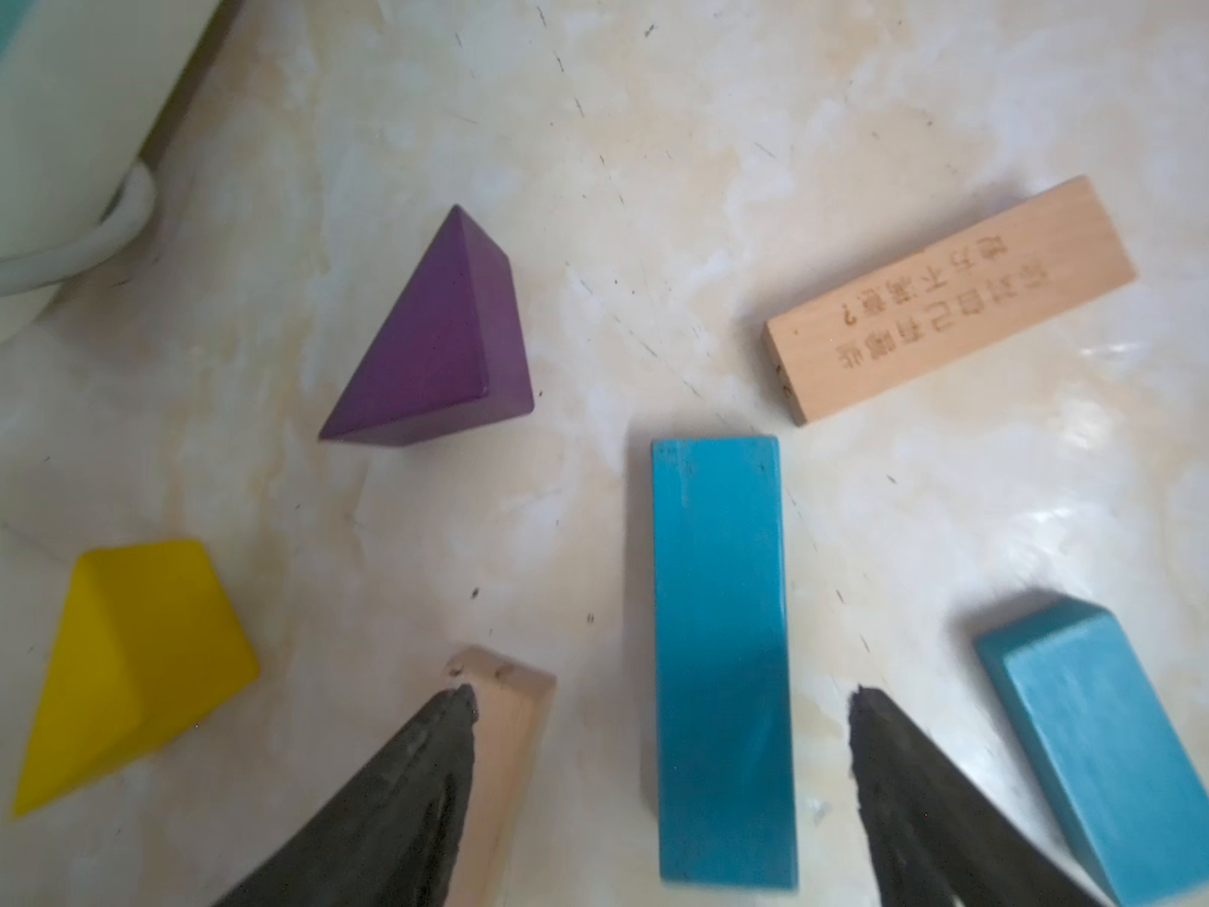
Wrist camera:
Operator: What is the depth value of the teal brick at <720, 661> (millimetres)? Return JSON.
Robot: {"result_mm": 106}
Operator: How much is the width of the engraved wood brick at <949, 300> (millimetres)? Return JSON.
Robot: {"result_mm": 24}
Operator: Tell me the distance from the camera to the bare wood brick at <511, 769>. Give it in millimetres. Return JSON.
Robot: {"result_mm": 110}
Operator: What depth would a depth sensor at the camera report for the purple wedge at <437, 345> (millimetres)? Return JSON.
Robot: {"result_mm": 106}
